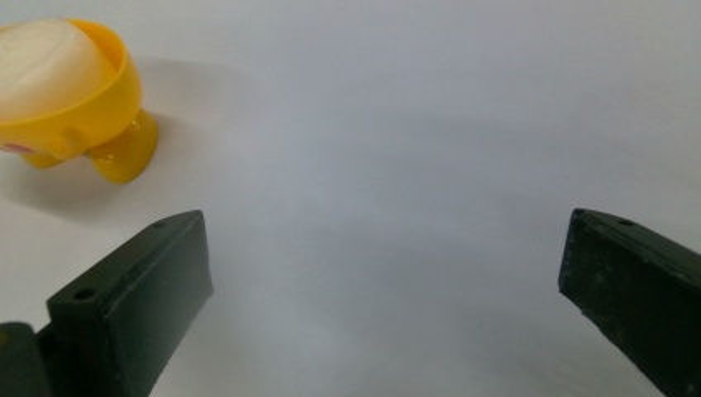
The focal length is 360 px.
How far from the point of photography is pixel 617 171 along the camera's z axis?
0.155m

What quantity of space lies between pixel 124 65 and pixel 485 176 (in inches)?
6.71

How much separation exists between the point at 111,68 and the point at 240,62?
0.081m

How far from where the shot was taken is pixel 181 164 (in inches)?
7.82

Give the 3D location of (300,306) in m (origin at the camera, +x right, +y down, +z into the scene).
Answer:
(-0.021, 0.045, 0.148)

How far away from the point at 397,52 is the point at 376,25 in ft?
0.102

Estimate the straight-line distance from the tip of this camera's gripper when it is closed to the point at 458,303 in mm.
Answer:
54

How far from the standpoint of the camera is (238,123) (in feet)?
0.681

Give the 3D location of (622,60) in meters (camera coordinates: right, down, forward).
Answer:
(0.142, -0.072, 0.185)

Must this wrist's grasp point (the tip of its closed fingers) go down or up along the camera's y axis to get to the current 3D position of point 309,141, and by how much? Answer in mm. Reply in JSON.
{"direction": "up", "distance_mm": 37}

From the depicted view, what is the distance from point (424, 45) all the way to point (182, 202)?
0.164 meters

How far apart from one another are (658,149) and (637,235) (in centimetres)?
11.7

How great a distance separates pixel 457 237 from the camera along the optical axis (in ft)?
0.498

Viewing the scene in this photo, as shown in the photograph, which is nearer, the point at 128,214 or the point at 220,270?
the point at 220,270

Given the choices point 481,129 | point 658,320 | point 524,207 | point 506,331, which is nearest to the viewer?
point 658,320

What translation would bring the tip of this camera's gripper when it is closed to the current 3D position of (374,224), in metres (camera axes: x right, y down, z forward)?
(0.002, 0.005, 0.049)

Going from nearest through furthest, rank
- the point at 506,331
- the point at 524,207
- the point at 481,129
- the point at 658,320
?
the point at 658,320, the point at 506,331, the point at 524,207, the point at 481,129

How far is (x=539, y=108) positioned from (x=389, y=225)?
0.098 meters

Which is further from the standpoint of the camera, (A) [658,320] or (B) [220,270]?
(B) [220,270]

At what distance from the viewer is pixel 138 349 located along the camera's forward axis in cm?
6.3

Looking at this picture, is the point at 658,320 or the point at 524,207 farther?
the point at 524,207

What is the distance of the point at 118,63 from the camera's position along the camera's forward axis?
0.177 metres

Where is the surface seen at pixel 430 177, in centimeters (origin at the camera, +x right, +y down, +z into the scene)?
(3.8, -0.9, 16.9)

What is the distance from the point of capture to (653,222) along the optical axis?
14.1 centimetres

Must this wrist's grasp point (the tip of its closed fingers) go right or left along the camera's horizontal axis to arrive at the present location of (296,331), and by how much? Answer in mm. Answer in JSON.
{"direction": "left", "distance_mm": 30}

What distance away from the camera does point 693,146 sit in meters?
0.155

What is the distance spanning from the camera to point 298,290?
152 millimetres
